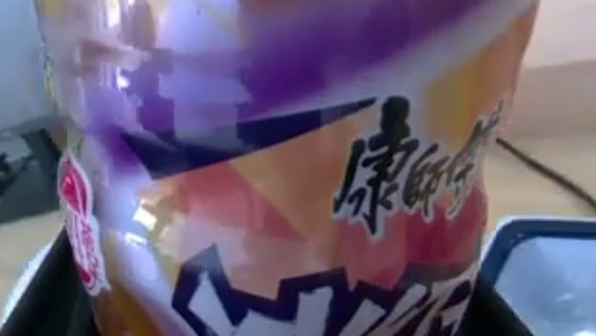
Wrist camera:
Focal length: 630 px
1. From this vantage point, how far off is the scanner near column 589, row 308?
29.5cm.
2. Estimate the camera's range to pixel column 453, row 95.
6.7cm.
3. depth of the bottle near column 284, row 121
6.2cm.
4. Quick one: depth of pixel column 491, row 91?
7.1cm.
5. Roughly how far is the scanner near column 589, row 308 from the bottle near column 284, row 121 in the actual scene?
27.6cm.
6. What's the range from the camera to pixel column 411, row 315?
7.7cm.
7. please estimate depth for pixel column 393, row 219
7.0cm.
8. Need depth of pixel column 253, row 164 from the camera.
6.3cm.
